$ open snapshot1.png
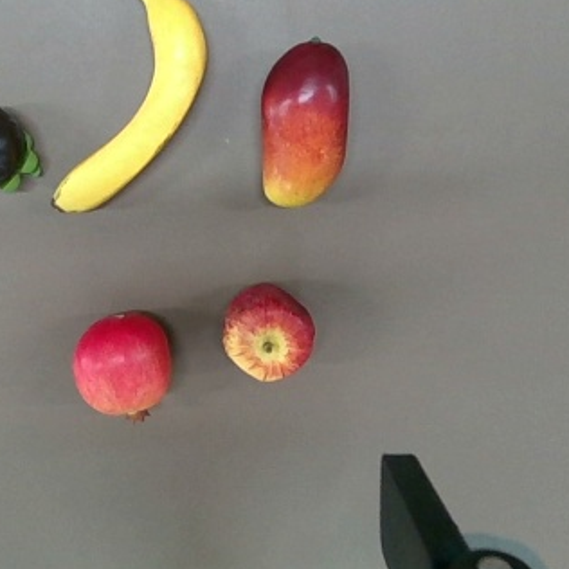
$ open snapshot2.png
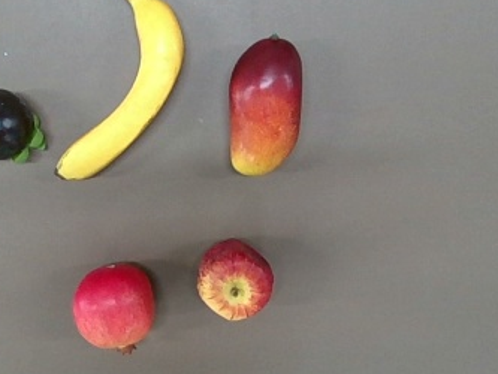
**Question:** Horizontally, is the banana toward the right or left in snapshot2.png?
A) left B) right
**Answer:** A

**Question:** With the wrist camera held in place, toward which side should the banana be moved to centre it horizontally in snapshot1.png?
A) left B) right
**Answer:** B

